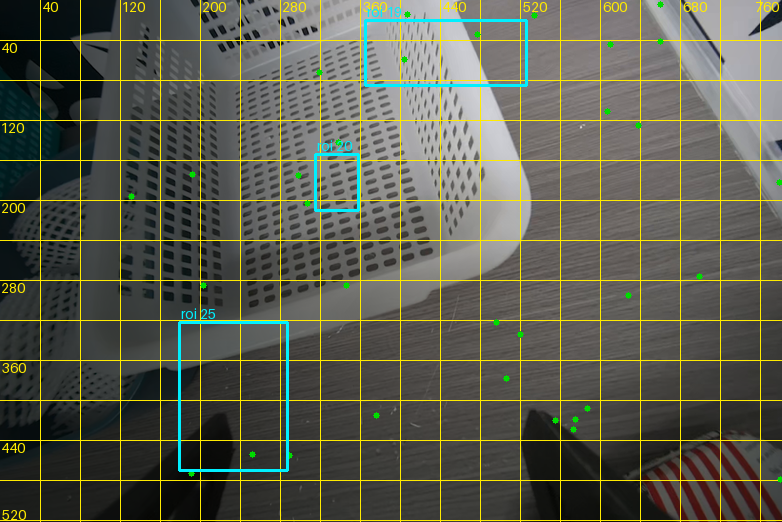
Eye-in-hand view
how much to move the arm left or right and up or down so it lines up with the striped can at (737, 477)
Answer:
To point right at the striped can at (737, 477), I need to shift 18.7 cm right and 8.4 cm down.
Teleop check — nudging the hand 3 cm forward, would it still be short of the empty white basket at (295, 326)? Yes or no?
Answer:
Yes
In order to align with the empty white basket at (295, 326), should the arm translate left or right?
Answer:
To bring the tool in line with the empty white basket at (295, 326), nudge it left.
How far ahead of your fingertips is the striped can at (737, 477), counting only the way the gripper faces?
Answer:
The remaining forward travel before the fingers are even with the striped can at (737, 477) is 3.4 cm.
